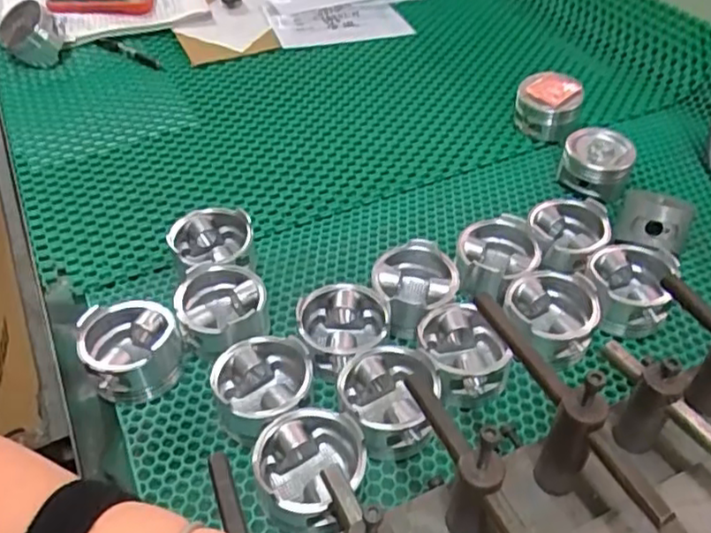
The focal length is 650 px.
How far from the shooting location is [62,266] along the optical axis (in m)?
0.666

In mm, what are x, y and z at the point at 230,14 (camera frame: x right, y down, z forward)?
(-199, -400, 1026)

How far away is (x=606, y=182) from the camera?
0.732 m

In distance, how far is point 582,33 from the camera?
99.8 centimetres

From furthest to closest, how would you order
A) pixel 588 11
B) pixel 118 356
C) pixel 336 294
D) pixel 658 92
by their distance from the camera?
pixel 588 11
pixel 658 92
pixel 336 294
pixel 118 356

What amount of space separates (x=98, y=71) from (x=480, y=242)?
65.4 cm

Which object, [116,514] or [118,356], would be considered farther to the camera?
[118,356]

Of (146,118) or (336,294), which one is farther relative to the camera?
(146,118)

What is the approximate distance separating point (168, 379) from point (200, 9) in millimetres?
701

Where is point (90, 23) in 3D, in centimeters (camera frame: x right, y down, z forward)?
(-40.4, -37.1, 98.4)

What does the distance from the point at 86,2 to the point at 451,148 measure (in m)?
0.629

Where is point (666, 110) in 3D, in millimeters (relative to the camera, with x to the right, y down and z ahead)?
(434, -217, 901)

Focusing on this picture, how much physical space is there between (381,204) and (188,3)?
21.50 inches

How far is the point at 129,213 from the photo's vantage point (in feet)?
2.397

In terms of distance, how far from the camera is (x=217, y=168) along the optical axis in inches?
30.75

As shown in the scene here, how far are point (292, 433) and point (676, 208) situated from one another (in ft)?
1.473

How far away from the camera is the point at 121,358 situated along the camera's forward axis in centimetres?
52.6

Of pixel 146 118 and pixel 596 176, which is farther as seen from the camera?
pixel 146 118

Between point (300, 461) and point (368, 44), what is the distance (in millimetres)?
724

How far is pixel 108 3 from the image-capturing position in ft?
3.270

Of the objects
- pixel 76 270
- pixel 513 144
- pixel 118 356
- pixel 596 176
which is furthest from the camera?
pixel 513 144

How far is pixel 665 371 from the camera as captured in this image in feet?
1.167

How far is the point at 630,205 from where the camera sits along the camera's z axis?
0.686 m
